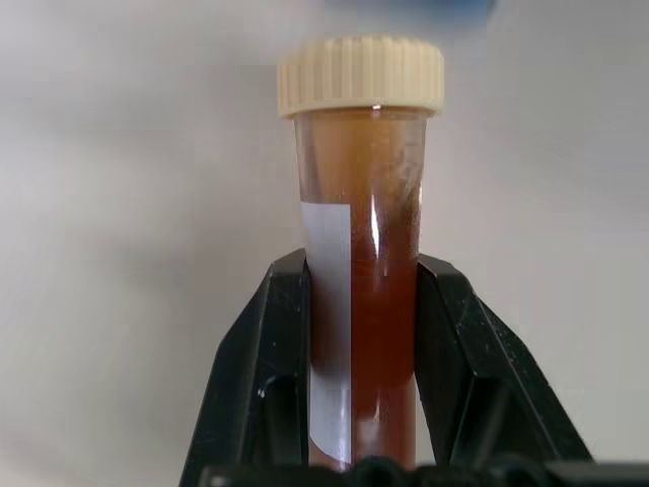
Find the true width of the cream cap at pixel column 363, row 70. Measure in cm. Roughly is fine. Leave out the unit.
1
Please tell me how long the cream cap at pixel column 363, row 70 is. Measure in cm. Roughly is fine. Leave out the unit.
3
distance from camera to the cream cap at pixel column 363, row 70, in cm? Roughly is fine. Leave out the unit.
7
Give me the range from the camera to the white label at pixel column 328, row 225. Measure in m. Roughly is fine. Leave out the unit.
0.08
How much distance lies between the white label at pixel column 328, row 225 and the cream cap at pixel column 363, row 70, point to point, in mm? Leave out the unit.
28
